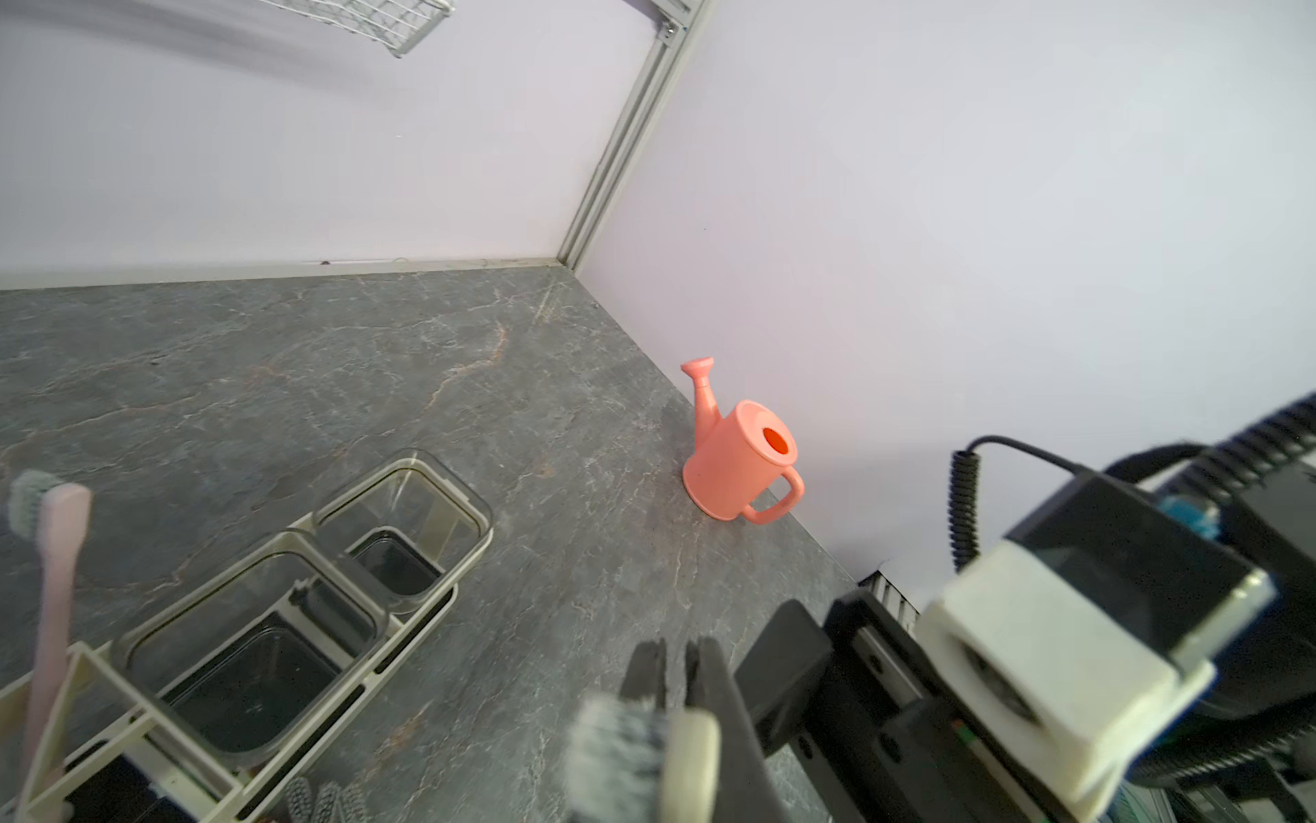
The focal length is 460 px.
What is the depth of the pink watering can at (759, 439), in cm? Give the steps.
Actual size ≈ 12.0 cm
Edges: (696, 441), (794, 439)
Apparent size = √((794 − 696)² + (441 − 439)²) = 98 px
Distance from the camera = focal length × actual size / apparent size = 460 × 12.0 / 98 = 56.3 cm
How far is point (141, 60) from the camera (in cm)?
32.9
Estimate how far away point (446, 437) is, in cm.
44.7
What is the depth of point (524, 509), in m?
0.443
